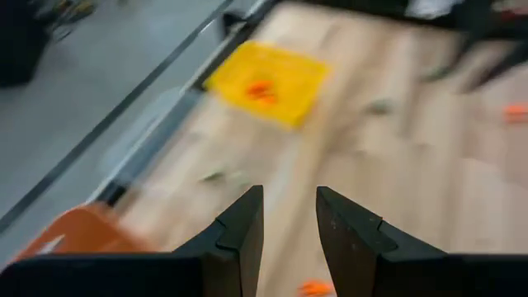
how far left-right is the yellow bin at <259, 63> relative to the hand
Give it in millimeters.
24 to the left
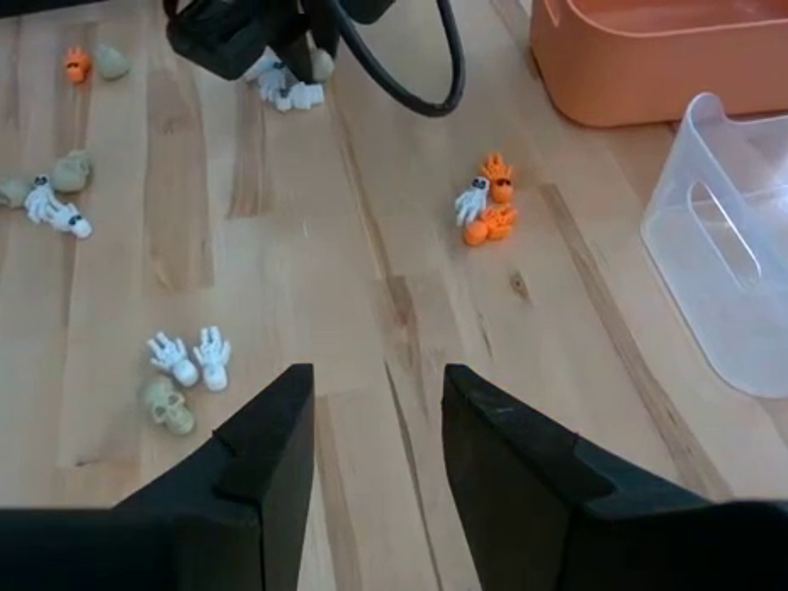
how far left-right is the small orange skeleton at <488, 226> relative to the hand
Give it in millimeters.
77 to the right
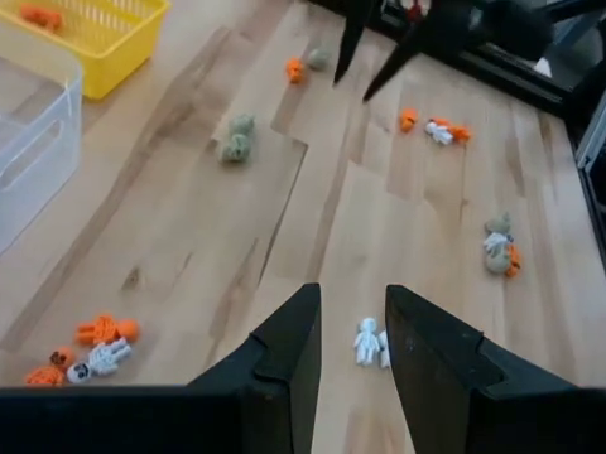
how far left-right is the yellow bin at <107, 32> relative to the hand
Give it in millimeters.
217 to the left
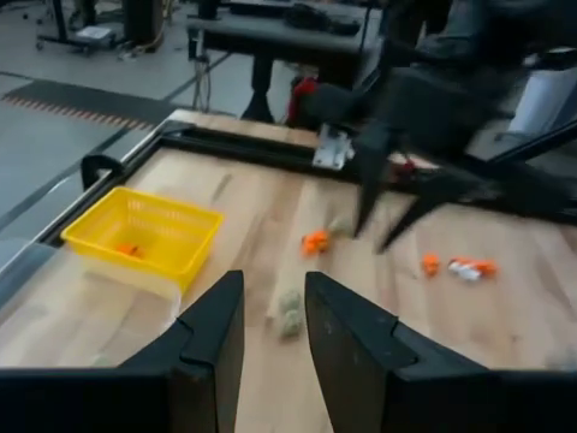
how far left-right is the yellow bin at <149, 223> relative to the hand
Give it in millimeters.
130 to the left
